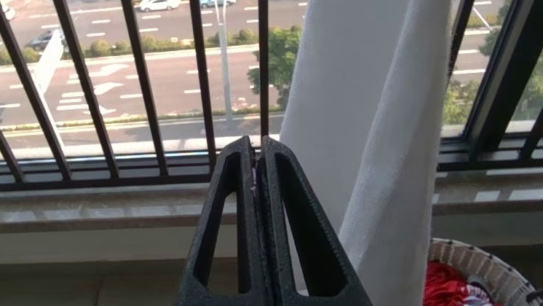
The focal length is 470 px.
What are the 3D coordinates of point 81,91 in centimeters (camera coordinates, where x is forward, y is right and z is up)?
(110.0, -46.0, 14.9)

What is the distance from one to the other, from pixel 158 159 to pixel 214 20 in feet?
1.309

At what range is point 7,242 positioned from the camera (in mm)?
1273

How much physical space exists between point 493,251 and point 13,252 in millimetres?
1401

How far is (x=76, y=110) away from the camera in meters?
1.145

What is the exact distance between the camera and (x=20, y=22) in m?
0.956

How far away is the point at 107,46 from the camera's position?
3.362ft

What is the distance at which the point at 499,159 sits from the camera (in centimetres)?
132.0

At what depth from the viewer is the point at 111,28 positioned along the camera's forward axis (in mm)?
990

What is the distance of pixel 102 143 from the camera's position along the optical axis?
3.794 feet

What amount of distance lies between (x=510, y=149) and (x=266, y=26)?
2.518ft

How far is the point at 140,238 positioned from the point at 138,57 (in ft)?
1.774

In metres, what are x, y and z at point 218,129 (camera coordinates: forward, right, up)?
(1.243, -0.144, 0.062)

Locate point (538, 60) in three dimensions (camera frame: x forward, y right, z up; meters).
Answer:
(1.177, 0.609, 0.213)

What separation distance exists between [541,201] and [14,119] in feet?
4.469

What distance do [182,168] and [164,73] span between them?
0.282 meters

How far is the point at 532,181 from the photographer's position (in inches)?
51.54

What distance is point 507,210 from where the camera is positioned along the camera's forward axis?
4.227 ft
